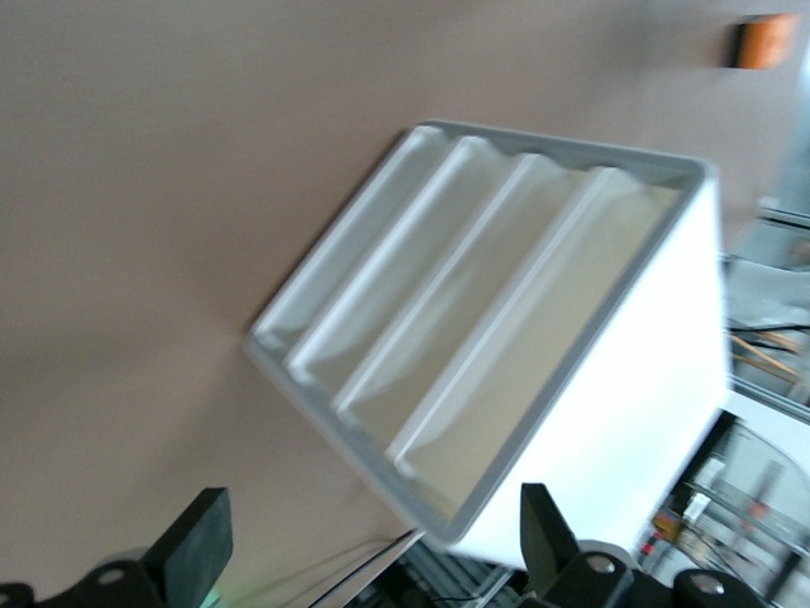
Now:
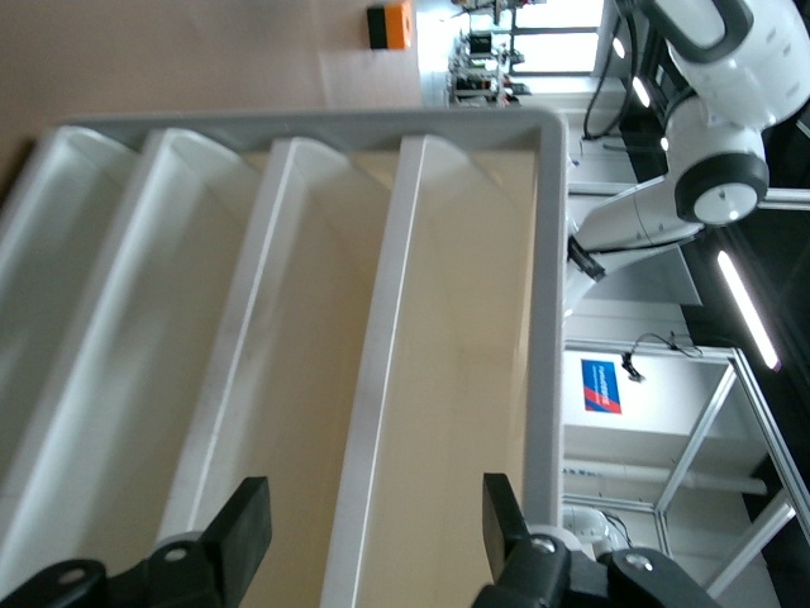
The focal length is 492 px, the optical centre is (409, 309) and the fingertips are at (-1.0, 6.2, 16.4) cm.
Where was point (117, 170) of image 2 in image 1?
[440, 154]
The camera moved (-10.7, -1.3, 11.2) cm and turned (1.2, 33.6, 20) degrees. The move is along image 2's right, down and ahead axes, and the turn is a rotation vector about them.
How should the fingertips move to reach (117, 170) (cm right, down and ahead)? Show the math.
Match in image 1: (440, 154)
Lens distortion: too large to triangulate
Depth ≈ 27.1 cm
Right of the camera ≈ -16.3 cm
Down from the camera ≈ -7.8 cm
From the fingertips = (right, down, depth) − fingertips = (-16.3, -7.8, 27.1) − (-1.0, 6.2, 16.4) = (-15.3, -14.0, 10.7) cm
Between the fingers? no
